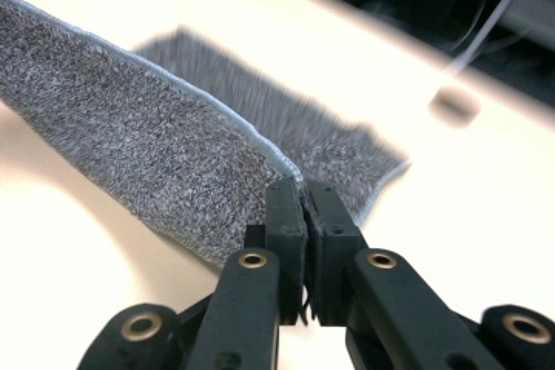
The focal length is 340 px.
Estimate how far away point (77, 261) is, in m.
0.205
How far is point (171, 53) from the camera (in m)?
0.346
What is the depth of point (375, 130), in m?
0.335
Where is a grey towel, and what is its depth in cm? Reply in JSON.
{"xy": [158, 142], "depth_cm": 19.0}
